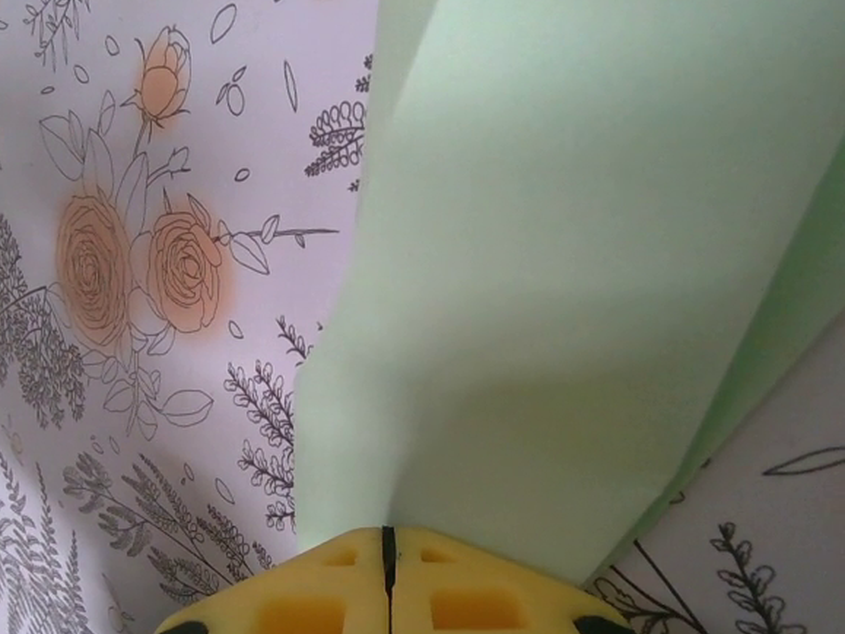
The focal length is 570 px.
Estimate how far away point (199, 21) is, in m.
0.11
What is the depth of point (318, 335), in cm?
10.0
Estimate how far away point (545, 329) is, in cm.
7.7
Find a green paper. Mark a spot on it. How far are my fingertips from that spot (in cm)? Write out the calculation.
Where the fingertips would meet: at (389, 554), depth ≈ 9.3 cm
Green paper: at (597, 165), depth ≈ 7.0 cm
Ahead = object depth - fingertip depth = 7.0 - 9.3 = -2.3 cm
Right of the fingertips ≈ 2.6 cm
Down from the fingertips ≈ -5.7 cm
Straight-line distance = sqrt(ahead^2 + right^2 + down^2) = sqrt((-2.3)^2 + 2.6^2 + (-5.7)^2) = 6.7 cm
